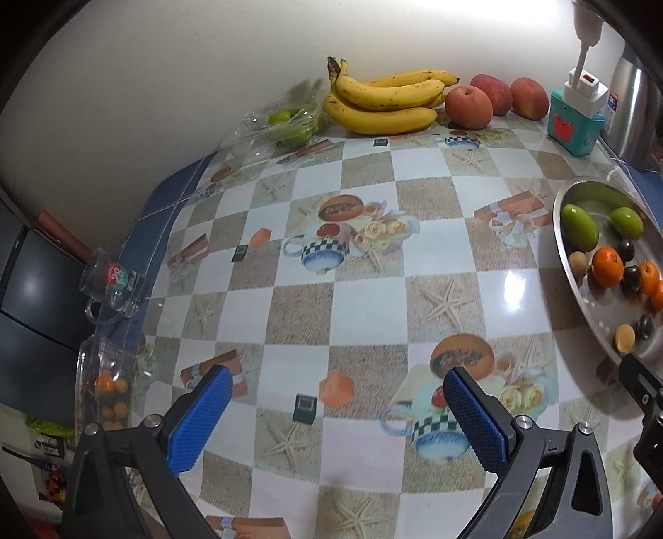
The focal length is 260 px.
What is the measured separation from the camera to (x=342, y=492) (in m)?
0.158

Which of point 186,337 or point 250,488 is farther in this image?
point 186,337

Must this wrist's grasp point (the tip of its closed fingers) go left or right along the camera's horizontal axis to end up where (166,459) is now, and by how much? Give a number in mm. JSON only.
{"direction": "left", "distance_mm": 49}

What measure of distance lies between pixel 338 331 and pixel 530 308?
174 mm

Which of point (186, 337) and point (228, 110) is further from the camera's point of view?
point (228, 110)

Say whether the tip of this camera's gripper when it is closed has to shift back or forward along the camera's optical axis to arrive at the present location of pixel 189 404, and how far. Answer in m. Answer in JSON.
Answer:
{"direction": "back", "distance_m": 0.057}

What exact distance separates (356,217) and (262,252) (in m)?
0.116

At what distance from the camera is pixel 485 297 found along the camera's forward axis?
191 mm

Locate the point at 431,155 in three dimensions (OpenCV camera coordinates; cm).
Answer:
(12.2, -17.2, 27.3)

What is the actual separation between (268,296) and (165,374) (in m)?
0.179

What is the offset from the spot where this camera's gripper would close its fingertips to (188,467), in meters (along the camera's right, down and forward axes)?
(-0.048, 0.023, -0.072)

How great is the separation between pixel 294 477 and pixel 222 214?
35.5 cm

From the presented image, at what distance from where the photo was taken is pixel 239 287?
27.9 cm

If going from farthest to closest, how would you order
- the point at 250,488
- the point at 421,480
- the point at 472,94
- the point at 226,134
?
the point at 226,134
the point at 472,94
the point at 250,488
the point at 421,480

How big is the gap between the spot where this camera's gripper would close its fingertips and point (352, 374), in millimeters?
79

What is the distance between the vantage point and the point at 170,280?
0.335 m

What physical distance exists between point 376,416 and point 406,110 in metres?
0.380

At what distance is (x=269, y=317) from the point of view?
0.817 ft

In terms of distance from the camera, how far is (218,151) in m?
0.491

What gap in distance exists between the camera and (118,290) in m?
0.304

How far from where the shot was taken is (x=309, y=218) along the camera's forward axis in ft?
0.953

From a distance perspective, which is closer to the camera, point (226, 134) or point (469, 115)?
point (469, 115)

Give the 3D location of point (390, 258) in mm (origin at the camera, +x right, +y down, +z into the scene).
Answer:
(52, -31, 236)

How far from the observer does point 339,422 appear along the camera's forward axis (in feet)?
0.611

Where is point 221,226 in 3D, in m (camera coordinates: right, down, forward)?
(-0.168, -0.096, 0.340)

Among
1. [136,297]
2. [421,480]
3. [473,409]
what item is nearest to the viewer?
[473,409]

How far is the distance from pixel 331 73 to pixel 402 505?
538 mm
